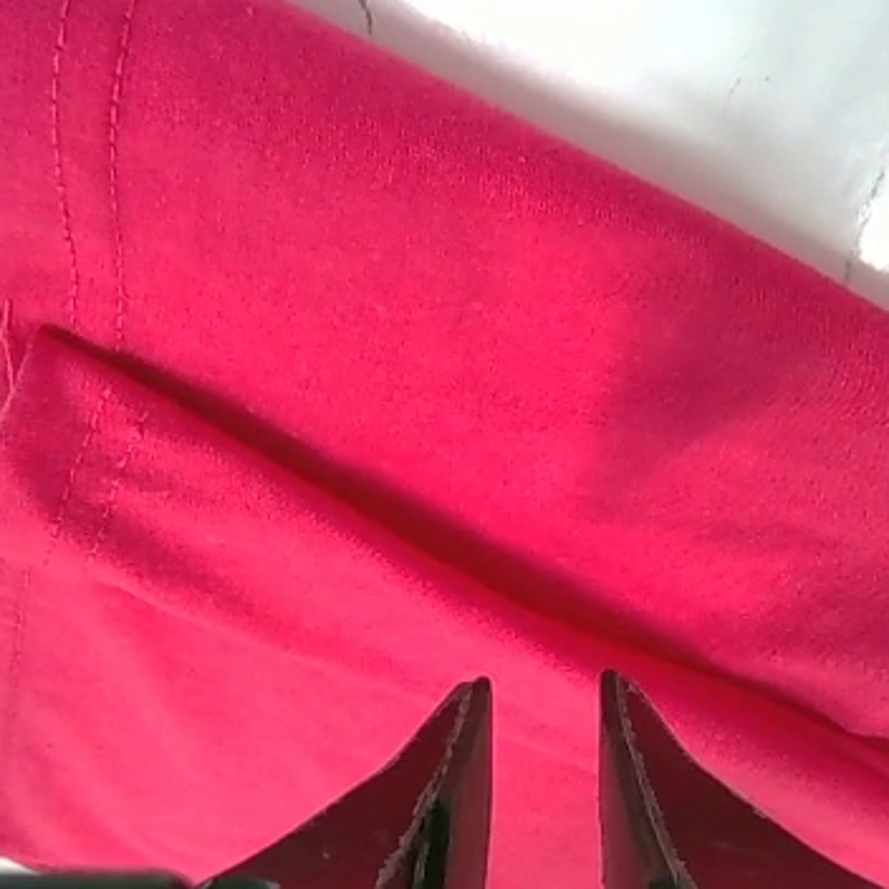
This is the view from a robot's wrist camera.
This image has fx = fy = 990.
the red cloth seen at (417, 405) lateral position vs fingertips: Left 1.9 centimetres.
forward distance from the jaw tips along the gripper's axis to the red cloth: 3.9 centimetres.
